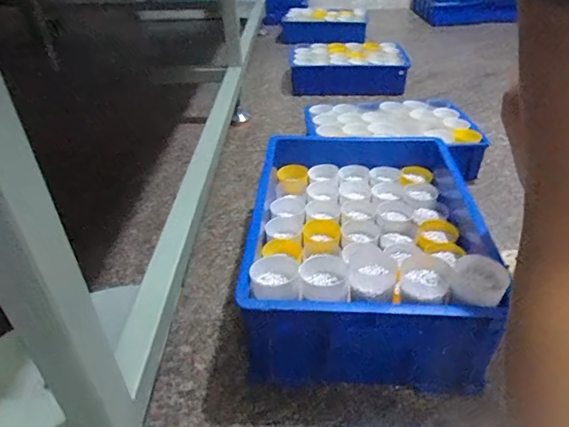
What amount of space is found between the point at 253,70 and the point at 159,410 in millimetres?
1227

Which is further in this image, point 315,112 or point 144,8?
point 144,8

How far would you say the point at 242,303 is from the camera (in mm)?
527

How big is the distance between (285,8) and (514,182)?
1479 millimetres

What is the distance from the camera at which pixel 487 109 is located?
1330mm

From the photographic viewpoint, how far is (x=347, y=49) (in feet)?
4.809

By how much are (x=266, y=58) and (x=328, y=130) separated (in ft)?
2.375

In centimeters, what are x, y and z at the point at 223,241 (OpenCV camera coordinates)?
(-12.2, 5.6, 87.8)

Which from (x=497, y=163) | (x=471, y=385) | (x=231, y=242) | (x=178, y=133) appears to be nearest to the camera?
(x=471, y=385)

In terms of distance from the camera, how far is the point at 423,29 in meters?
1.945

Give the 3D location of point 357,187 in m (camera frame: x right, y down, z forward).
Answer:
(0.141, -0.050, 0.850)

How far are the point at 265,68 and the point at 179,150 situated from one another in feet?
1.887

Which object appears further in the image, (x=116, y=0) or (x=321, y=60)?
(x=116, y=0)

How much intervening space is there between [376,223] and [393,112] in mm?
435

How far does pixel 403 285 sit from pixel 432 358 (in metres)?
0.147

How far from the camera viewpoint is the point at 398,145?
0.894 meters

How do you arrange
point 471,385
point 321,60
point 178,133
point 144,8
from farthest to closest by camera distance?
1. point 144,8
2. point 321,60
3. point 178,133
4. point 471,385

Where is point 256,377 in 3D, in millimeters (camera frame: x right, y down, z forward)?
(-40, 238, 630)

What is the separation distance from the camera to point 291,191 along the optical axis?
88.7cm

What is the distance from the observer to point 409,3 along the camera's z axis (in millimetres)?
2288

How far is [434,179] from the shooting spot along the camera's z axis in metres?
0.865

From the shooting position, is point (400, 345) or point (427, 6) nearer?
point (400, 345)

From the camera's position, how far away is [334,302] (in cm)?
53.7
